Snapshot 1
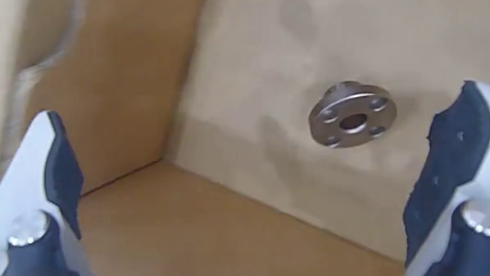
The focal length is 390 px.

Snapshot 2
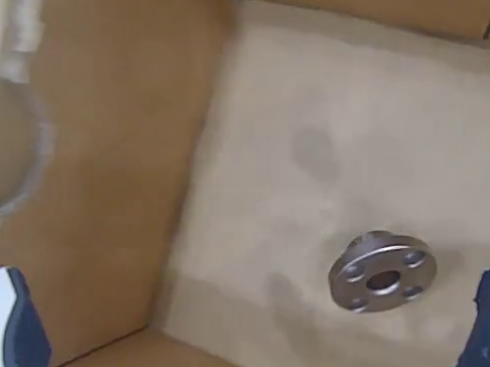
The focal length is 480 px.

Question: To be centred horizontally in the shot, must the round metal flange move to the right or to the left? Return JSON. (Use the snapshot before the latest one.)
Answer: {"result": "left"}

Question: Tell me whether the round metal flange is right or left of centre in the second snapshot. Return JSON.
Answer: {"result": "right"}

